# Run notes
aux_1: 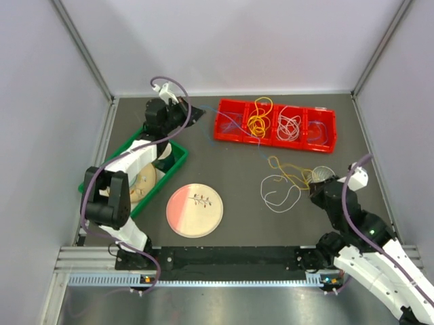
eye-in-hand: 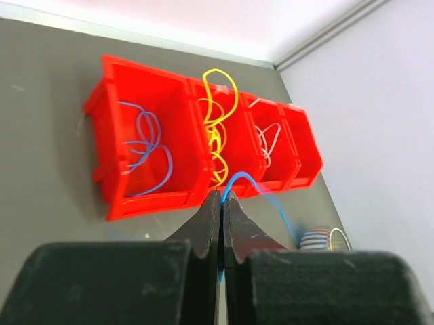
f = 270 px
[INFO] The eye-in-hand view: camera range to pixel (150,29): 19 inches.
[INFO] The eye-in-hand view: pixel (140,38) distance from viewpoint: 18 inches.
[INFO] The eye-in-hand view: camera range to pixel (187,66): 20 inches.
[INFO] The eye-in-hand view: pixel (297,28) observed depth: 27 inches.
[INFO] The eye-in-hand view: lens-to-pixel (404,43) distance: 25 inches.
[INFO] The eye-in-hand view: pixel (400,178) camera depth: 27 inches.
